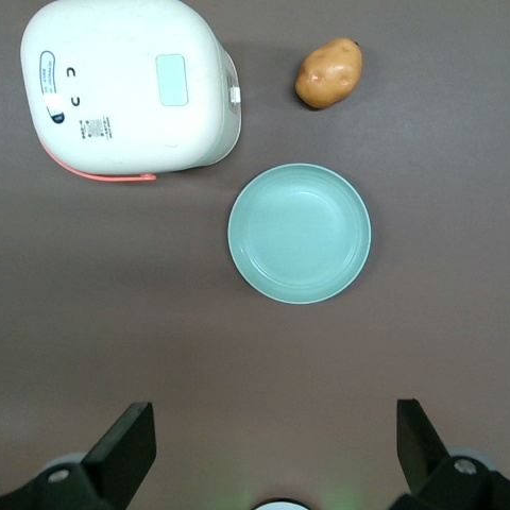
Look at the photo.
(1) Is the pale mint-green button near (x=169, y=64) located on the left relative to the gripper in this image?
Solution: yes
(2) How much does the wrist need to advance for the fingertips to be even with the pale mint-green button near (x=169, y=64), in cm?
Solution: 24.1 cm
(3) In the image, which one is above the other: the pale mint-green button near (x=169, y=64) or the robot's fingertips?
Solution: the pale mint-green button near (x=169, y=64)
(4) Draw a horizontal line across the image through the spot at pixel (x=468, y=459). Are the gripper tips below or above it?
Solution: above
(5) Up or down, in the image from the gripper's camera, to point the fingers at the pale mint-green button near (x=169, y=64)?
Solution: up
